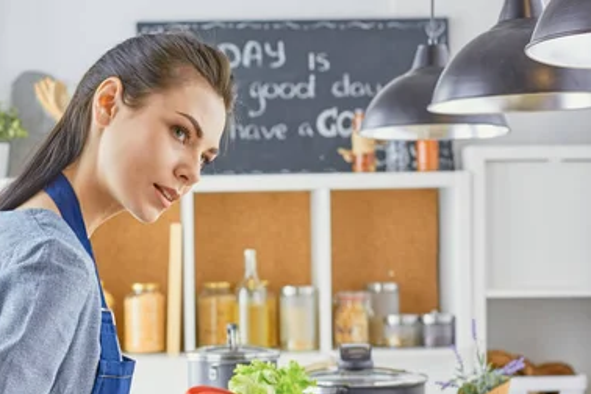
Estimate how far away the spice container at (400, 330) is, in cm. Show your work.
Opposite edges: (383, 330), (421, 330)
Physical size ≈ 15.6 cm
Size in pixels = 421 - 383 = 38 px
Focal length ≈ 1250 px
Depth = focal length * physical size / size in pixels = 1250 * 15.6 / 38 = 513.2 cm
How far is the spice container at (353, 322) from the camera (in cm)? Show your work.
Opposite edges: (351, 291), (351, 343)
Physical size ≈ 21.3 cm
Size in pixels = 343 - 291 = 52 px
Depth = focal length * physical size / size in pixels = 1250 * 21.3 / 52 = 512.0 cm
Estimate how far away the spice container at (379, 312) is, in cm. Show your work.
Opposite edges: (378, 281), (382, 345)
Physical size ≈ 26.5 cm
Size in pixels = sqrt((382 - 378)^2 + (345 - 281)^2) = 64 px
Depth = focal length * physical size / size in pixels = 1250 * 26.5 / 64 = 517.6 cm
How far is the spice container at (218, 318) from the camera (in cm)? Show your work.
Opposite edges: (216, 281), (216, 345)
Physical size ≈ 25.9 cm
Size in pixels = 345 - 281 = 64 px
Depth = focal length * physical size / size in pixels = 1250 * 25.9 / 64 = 505.9 cm
